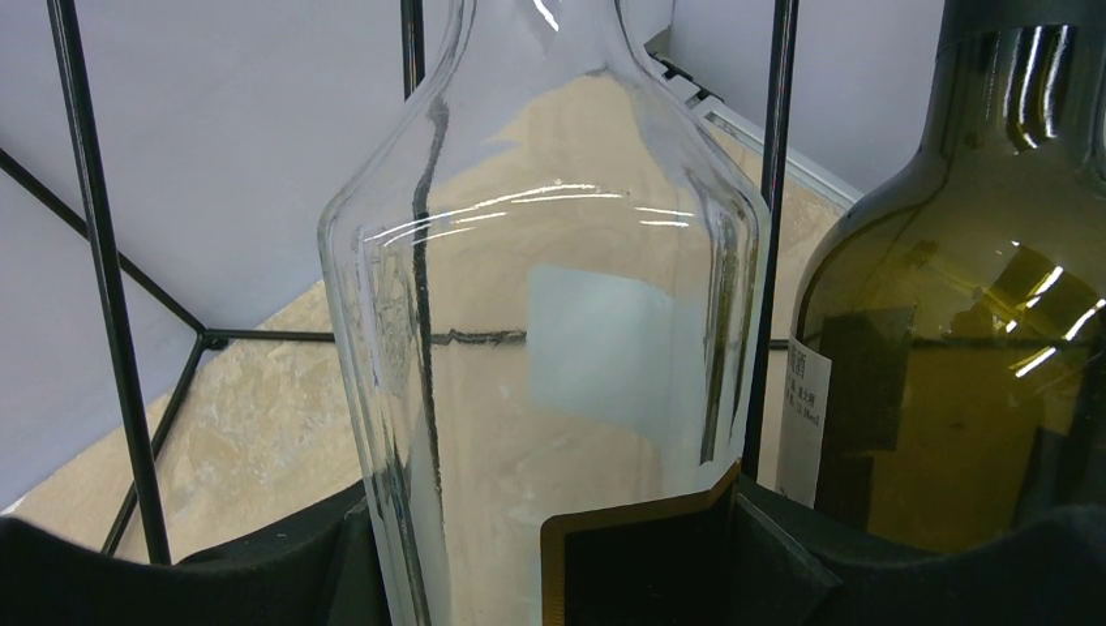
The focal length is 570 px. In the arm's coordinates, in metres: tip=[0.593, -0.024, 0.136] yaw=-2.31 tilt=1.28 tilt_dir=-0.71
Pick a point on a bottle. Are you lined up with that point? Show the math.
Bottle: at (942, 442)
Going straight down, the gripper lands at: (554, 459)
Error right in the picture ~ 0.079 m
Error up in the picture ~ -0.009 m, ignoring height (the point only appears above the landing spot because of the viewpoint)
Picture right, in the arm's axes = (cos(yaw), sin(yaw)) = (cos(-2.31), sin(-2.31)) = (-0.674, -0.739)
Picture up, in the arm's axes = (-sin(yaw), cos(yaw)) = (0.739, -0.674)
Move = error right * picture right + error up * picture up = 0.079 * (-0.674, -0.739) + (-0.009) * (0.739, -0.674) = (-0.060, -0.052) m
New position = tip + move = (0.593, -0.024) + (-0.060, -0.052) = (0.533, -0.076) m
Length of the move = sqrt((-0.060)**2 + (-0.052)**2) = 0.079 m
Lined up (within 0.02 m)? 0.079 >= 0.02, so no
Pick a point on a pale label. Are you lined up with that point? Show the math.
Pale label: at (807, 365)
Going straight down, the gripper lands at: (554, 459)
Error right in the picture ~ 0.060 m
Error up in the picture ~ 0.011 m
Picture right, in the arm's axes = (cos(yaw), sin(yaw)) = (cos(-2.31), sin(-2.31)) = (-0.674, -0.739)
Picture up, in the arm's axes = (-sin(yaw), cos(yaw)) = (0.739, -0.674)
Move = error right * picture right + error up * picture up = 0.060 * (-0.674, -0.739) + 0.011 * (0.739, -0.674) = (-0.032, -0.052) m
New position = tip + move = (0.593, -0.024) + (-0.032, -0.052) = (0.561, -0.076) m
Length of the move = sqrt((-0.032)**2 + (-0.052)**2) = 0.061 m
Lined up (within 0.02 m)? 0.061 >= 0.02, so no
